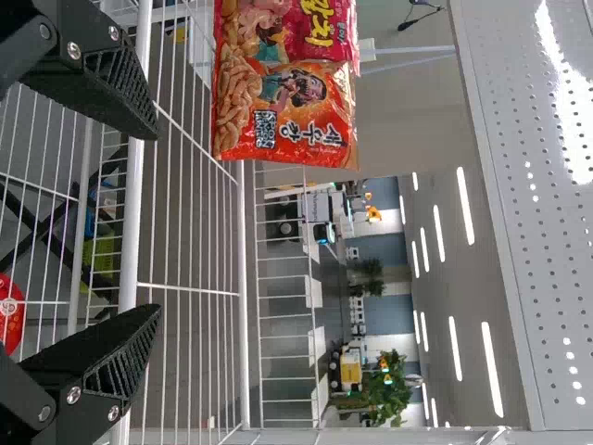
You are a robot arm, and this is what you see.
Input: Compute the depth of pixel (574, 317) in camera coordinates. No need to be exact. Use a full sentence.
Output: The camera sees pixel (574, 317) at a depth of 44 centimetres.
